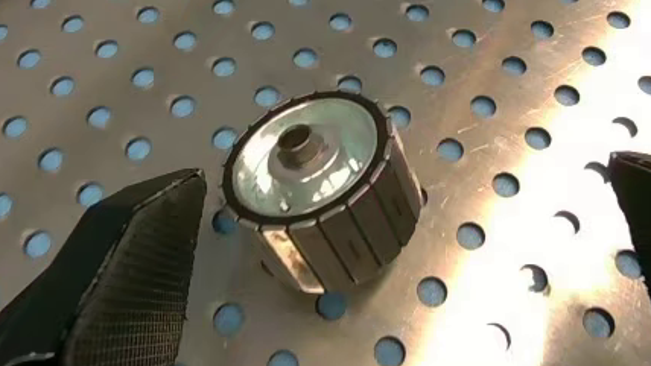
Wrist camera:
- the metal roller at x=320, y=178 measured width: 3.2cm
